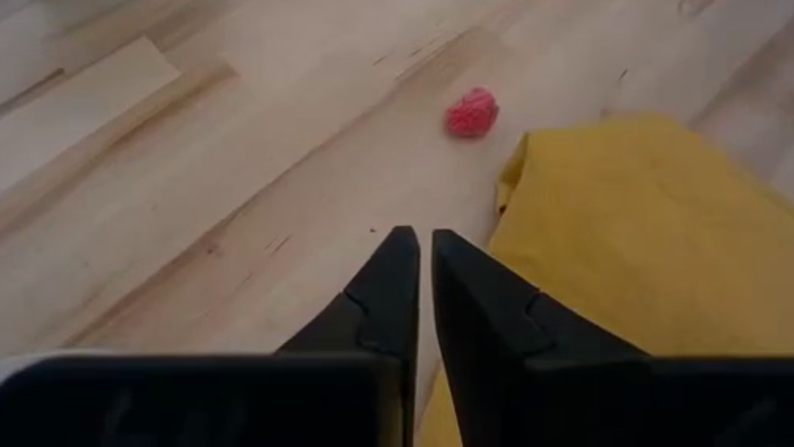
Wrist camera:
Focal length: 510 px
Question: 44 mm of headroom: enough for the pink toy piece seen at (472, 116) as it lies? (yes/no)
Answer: yes

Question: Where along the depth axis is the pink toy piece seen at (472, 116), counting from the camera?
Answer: 283 mm

